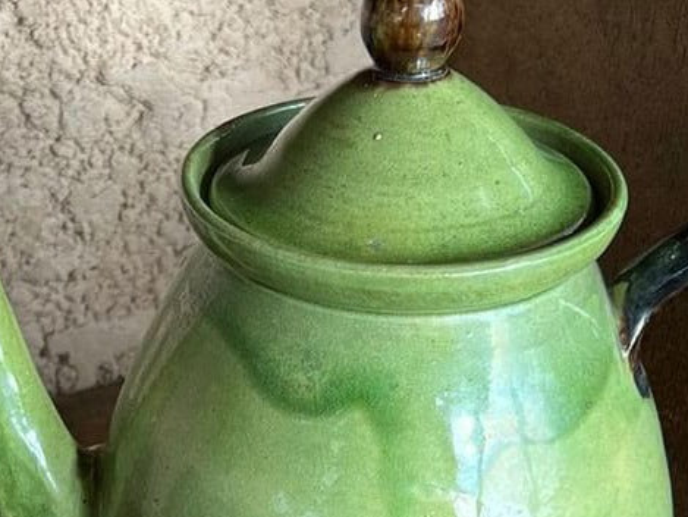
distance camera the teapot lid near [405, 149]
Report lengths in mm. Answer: 588
